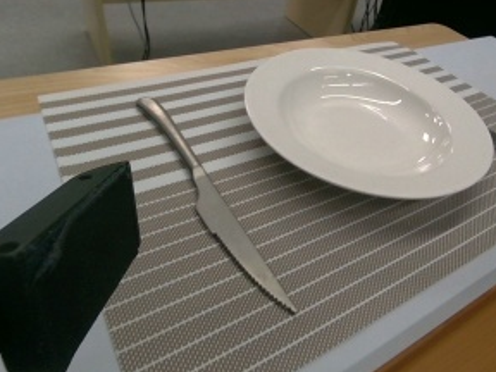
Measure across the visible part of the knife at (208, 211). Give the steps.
Actual size ≈ 1.9 cm
Edge pixels: (200, 217), (223, 202)
Apparent size = √((223 − 200)² + (217 − 202)²) = 27 px
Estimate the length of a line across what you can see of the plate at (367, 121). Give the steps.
Actual size ≈ 20.5 cm
Edge pixels: (246, 84), (488, 164)
Apparent size = √((488 − 246)² + (164 − 84)²) = 255 px
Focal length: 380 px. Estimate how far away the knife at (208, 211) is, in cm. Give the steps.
Depth = focal length × actual size ÷ apparent size = 380 × 1.9 ÷ 27 = 26.7 cm
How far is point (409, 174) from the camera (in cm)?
29.4
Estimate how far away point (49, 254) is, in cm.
6.0
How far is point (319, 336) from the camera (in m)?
0.207
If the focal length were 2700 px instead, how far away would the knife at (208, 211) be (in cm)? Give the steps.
Depth = focal length × actual size ÷ apparent size = 2700 × 1.9 ÷ 27 = 190.0 cm
